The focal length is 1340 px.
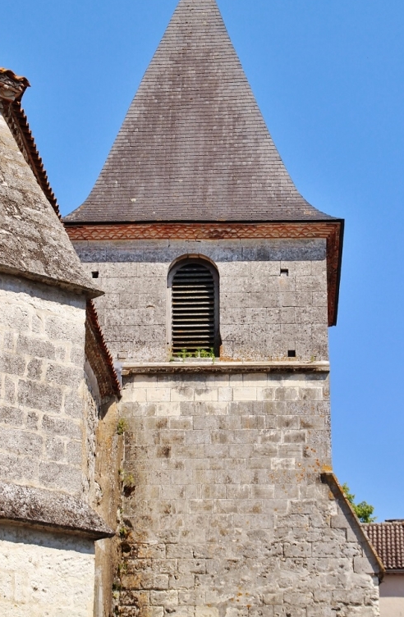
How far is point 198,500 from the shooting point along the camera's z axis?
1530cm

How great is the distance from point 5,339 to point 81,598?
4.53 feet

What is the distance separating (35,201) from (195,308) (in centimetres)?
882

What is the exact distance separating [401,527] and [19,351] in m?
21.4

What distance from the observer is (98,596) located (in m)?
14.0

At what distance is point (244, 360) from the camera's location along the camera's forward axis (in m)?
16.1

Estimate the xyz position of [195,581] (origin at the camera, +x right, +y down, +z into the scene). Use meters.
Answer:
(-0.08, 3.05, 14.96)

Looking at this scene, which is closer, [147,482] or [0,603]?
[0,603]

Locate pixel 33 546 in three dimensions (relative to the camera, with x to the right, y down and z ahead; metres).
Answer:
(-0.84, 1.18, 6.64)

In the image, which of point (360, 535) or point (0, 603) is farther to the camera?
point (360, 535)

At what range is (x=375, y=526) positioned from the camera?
90.3 ft

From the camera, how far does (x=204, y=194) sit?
1740cm

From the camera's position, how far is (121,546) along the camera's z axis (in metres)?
15.2

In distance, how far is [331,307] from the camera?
18968mm

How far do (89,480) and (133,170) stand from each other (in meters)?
5.83

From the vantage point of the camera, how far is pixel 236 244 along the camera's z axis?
55.0 ft

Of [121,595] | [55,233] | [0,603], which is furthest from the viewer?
[121,595]

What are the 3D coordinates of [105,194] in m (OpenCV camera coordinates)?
(-1.27, -1.49, 17.53)

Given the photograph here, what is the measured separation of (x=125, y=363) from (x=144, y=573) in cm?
255

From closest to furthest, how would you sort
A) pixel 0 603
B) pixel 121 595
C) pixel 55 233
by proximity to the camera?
pixel 0 603, pixel 55 233, pixel 121 595

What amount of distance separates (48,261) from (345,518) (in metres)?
8.58

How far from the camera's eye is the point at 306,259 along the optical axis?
1664 cm
